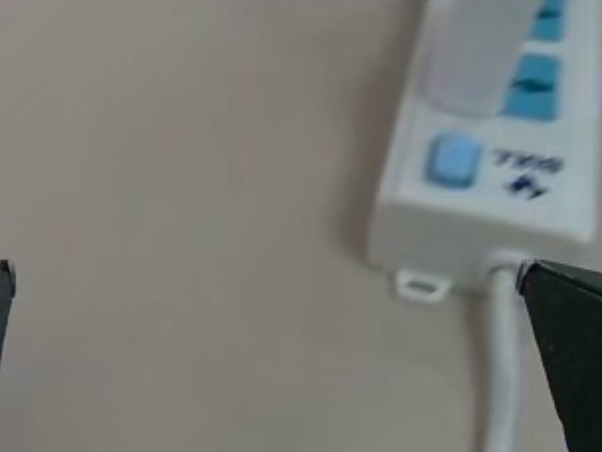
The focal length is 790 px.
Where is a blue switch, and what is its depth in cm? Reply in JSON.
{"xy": [452, 153], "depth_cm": 21.9}
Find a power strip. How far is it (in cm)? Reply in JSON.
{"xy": [474, 185], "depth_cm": 21.4}
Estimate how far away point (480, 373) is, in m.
0.222
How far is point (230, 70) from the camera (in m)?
0.311
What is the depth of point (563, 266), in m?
0.097
